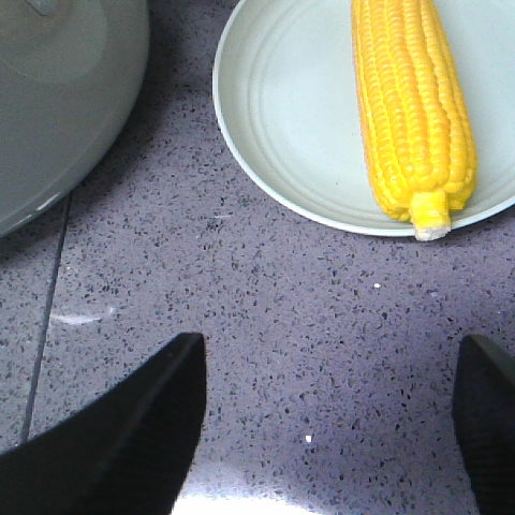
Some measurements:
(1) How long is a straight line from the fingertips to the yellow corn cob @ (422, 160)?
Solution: around 124 mm
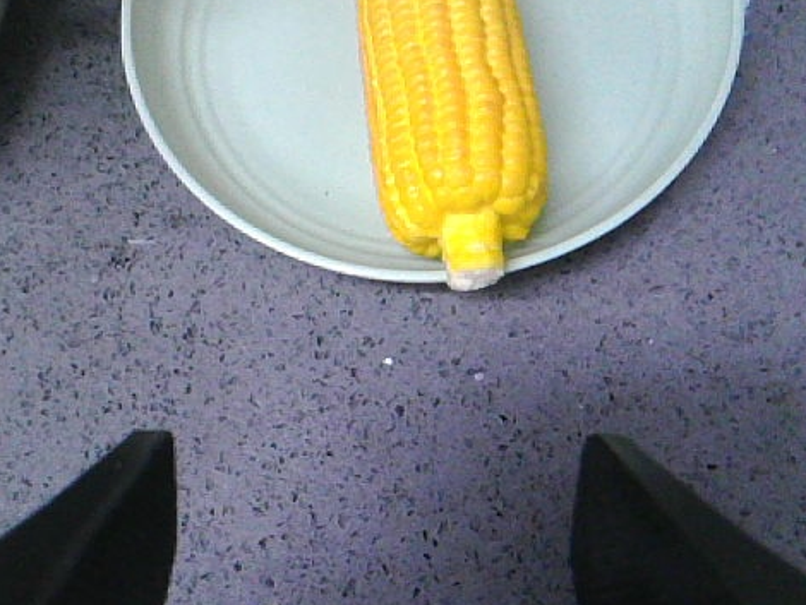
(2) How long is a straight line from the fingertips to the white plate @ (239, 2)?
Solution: around 221 mm
